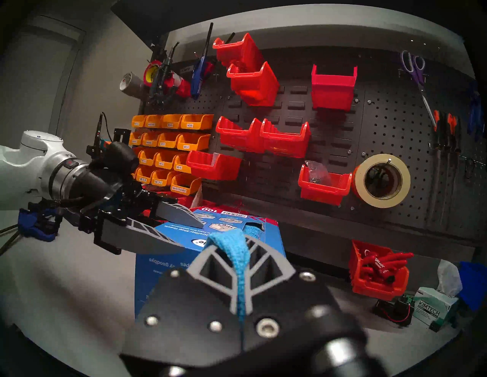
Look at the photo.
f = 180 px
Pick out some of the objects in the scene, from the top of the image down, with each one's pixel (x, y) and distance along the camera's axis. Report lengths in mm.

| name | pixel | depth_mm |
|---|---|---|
| red plastic bin | [244, 54] | 490 |
| red plastic bin | [260, 87] | 467 |
| red plastic bin | [330, 91] | 412 |
| red plastic bin | [231, 135] | 470 |
| red plastic bin | [277, 142] | 423 |
| red plastic bin | [215, 166] | 492 |
| masking tape roll | [396, 174] | 367 |
| clear plastic bag | [319, 174] | 417 |
| orange plastic bin | [160, 177] | 715 |
| orange plastic bin | [186, 184] | 696 |
| red plastic bin | [333, 194] | 374 |
| blue cardboard box | [149, 268] | 209 |
| red plastic bin | [360, 286] | 318 |

